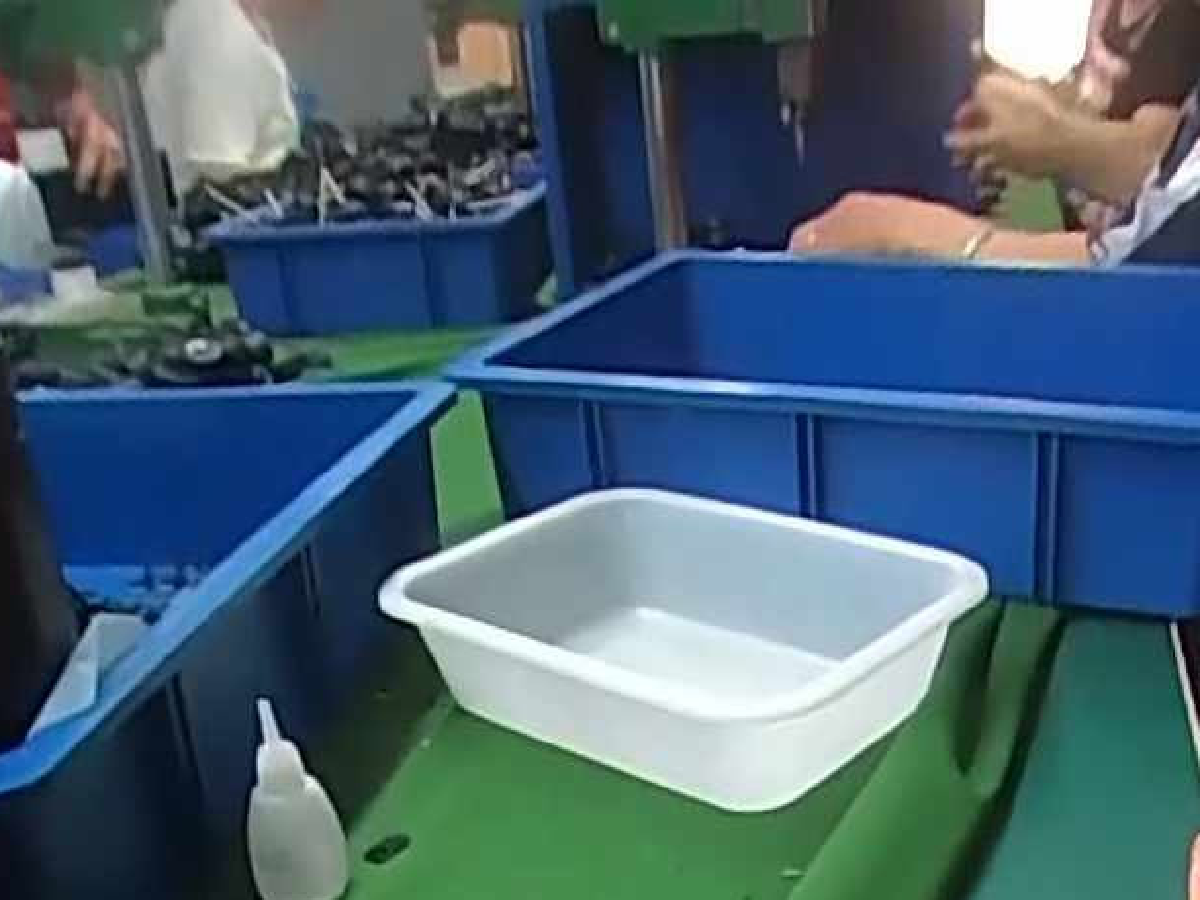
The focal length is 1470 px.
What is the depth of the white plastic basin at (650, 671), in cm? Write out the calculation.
Endpoints: (383, 582), (924, 700)
Actual size ≈ 26.1 cm
Size in pixels = √((924 - 383)² + (700 - 582)²) = 554 px
Depth = focal length · actual size / size in pixels = 1470 · 26.1 / 554 = 69.3 cm
